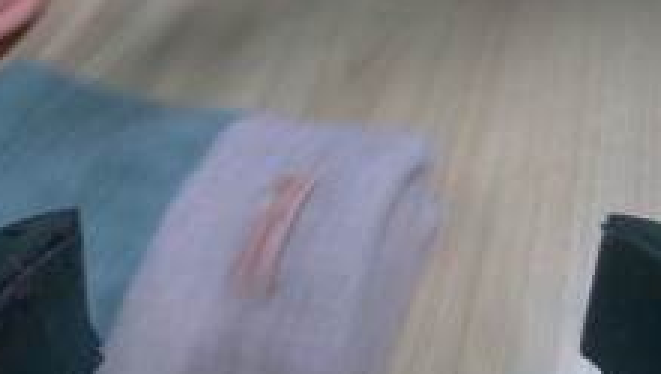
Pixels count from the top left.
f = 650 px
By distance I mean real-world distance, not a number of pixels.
Measured point to point, point (500, 213) and point (620, 184) are 33 millimeters apart.
Between point (327, 207) and point (444, 306), the one that lies farther from the camera is point (444, 306).
Looking through the camera, point (620, 184) is about 179 millimeters away.
Between point (456, 309) and point (599, 154), the one closer to the camera is point (456, 309).
